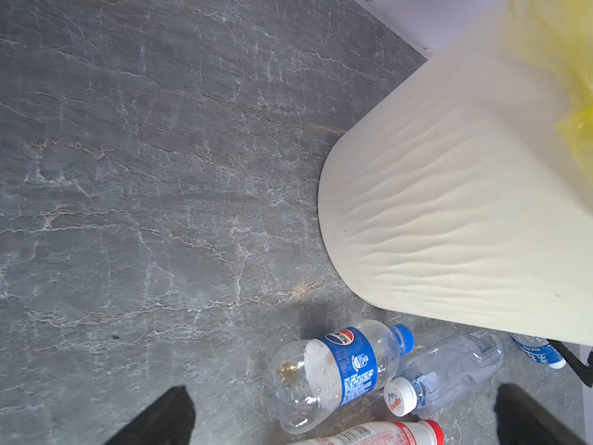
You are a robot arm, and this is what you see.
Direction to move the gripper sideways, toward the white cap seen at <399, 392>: right.
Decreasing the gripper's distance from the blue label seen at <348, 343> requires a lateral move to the right.
